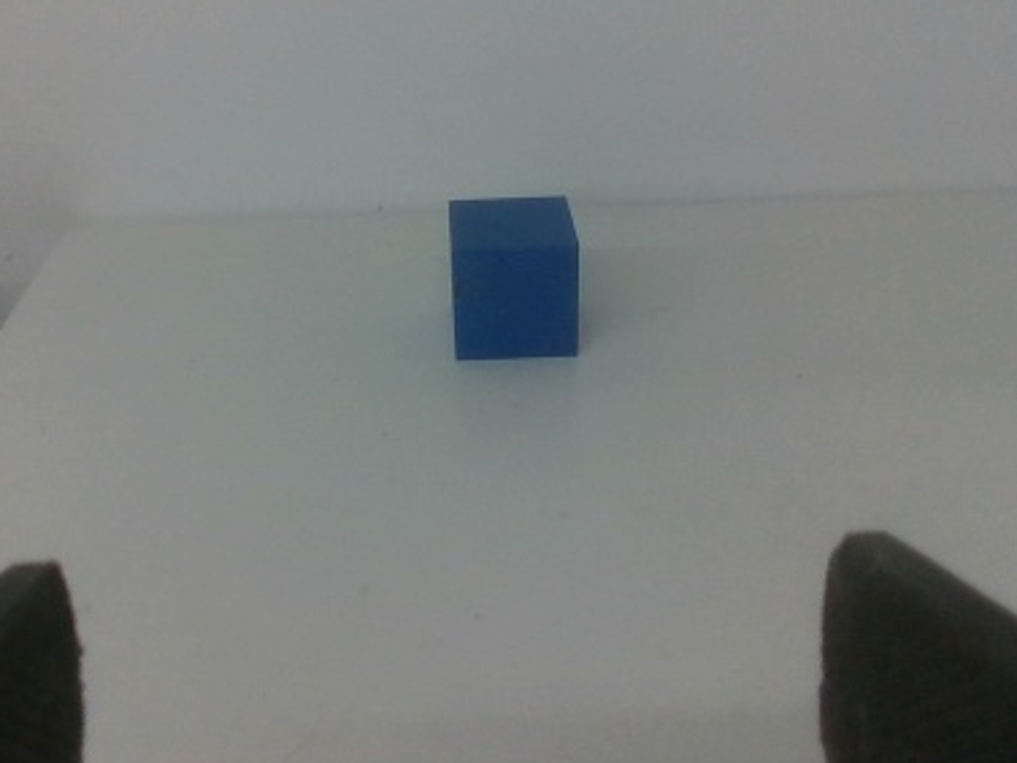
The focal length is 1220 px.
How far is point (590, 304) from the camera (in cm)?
54.8
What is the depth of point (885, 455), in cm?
43.0
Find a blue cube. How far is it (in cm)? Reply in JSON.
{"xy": [515, 239], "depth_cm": 48.6}
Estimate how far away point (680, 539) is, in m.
0.395
